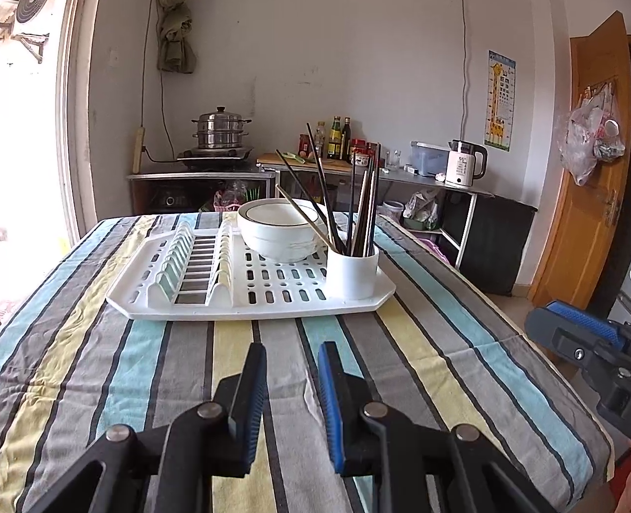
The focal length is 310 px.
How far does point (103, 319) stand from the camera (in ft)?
1.019

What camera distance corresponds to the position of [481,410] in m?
0.246

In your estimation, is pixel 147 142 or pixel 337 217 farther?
pixel 147 142

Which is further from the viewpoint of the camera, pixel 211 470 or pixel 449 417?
pixel 449 417

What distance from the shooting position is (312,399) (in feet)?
0.834

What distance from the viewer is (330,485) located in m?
0.176

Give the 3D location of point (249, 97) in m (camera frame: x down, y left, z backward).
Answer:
(-0.940, 0.366, -1.596)

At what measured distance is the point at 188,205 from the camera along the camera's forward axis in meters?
1.468

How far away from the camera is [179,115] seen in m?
1.590

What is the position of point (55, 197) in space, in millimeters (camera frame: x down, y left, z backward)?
(-279, 1121, -958)

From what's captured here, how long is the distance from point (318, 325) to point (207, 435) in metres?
0.298

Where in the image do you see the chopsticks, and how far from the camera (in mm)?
[361,216], 432 mm

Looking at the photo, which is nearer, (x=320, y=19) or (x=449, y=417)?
(x=449, y=417)

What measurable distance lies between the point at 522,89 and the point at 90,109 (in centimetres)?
252.8

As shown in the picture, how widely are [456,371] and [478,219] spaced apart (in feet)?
5.694

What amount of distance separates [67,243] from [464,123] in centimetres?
231.5

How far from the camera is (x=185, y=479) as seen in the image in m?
0.047

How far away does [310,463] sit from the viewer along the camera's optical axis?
193mm
